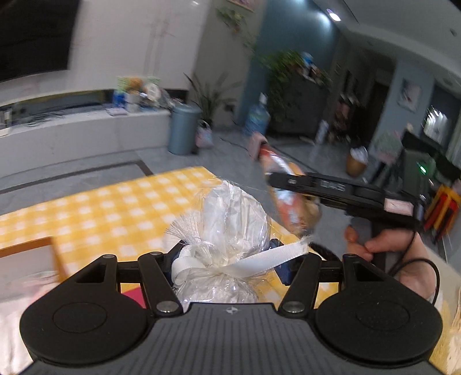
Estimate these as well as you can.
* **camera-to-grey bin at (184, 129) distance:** 63 inches
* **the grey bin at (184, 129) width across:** 9 inches
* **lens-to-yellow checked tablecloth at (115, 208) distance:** 18 inches
